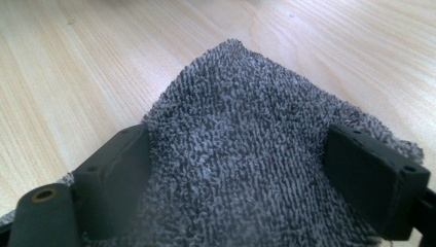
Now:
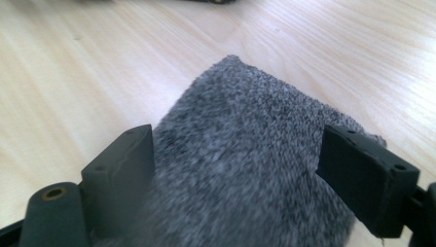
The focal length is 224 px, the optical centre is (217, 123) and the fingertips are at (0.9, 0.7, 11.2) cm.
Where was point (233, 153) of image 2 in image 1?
[225, 156]
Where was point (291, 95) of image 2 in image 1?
[302, 89]
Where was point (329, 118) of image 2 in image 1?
[348, 119]
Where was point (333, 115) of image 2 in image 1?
[353, 116]
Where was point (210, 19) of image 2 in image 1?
[215, 3]
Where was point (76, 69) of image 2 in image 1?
[65, 55]
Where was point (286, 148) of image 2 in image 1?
[292, 153]
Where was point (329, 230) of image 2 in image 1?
out of view
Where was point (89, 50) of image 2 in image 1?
[82, 36]
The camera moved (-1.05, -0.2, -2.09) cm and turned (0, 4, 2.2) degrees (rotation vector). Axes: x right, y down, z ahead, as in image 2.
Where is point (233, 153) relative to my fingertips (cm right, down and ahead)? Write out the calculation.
Match in image 1: (225, 156)
Lens distortion: small
Without the rotation = (225, 156) rotated by (0, -4, -2.2) degrees = (211, 156)
Disparity in x = 211 - 233 = -22 px
Pixels from centre = 211 - 217 = -6 px
Depth = (focal length × move right - pixels from centre × move ahead) / disparity = (224 × (-1.05) - (-6) × (-2.09)) / (-22) = (-235.2 - 12.54) / (-22) = -247.74 / (-22) = 11.3 cm
Right of the camera = (x - centre x) × depth / focal length = (233 - 217) × 11.3 / 224 = 0.8 cm
Down from the camera = (y - centre y) × depth / focal length = (153 - 123) × 11.3 / 224 = 1.5 cm
From the fingertips = (right, down, depth) - fingertips = (0.8, 1.5, 11.3) - (0.9, 0.7, 11.2) = (-0.1, 0.8, 0.1) cm
Would the fingertips close on that exact spot? yes
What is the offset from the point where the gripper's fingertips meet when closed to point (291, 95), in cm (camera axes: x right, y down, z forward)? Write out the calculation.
Match in image 1: (302, 89)
Lens distortion: small
Without the rotation = (302, 89) rotated by (0, -4, -2.2) degrees = (283, 87)
Disparity in x = 283 - 291 = -8 px, too small to triangulate
Depth ≈ 12.3 cm
Right of the camera = (x - centre x) × depth / focal length = (291 - 217) × 12.3 / 224 = 4.1 cm
Down from the camera = (y - centre y) × depth / focal length = (95 - 123) × 12.3 / 224 = -1.5 cm
From the fingertips = (right, down, depth) - fingertips = (4.1, -1.5, 12.3) - (0.9, 0.7, 11.2) = (3.2, -2.2, 1.1) cm
Would the fingertips close on that exact spot? no
